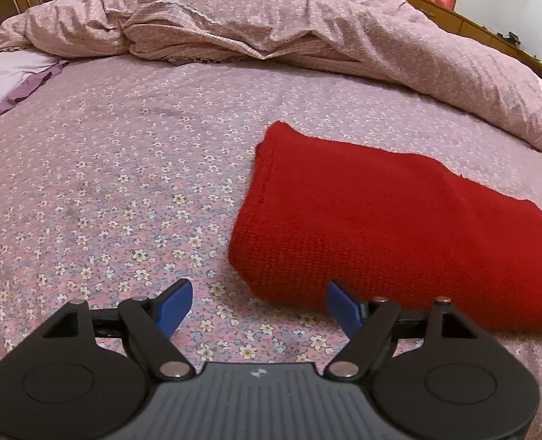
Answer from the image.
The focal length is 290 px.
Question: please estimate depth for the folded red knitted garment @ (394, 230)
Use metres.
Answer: 0.208 metres

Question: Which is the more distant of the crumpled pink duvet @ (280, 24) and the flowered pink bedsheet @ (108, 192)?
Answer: The crumpled pink duvet

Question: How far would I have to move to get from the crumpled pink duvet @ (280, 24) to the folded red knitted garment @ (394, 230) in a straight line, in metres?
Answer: 0.490 metres

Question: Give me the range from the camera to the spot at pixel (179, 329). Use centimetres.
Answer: 18.0 centimetres

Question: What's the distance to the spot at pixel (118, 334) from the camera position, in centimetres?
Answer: 8.4 centimetres

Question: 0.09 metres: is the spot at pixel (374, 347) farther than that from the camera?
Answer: No

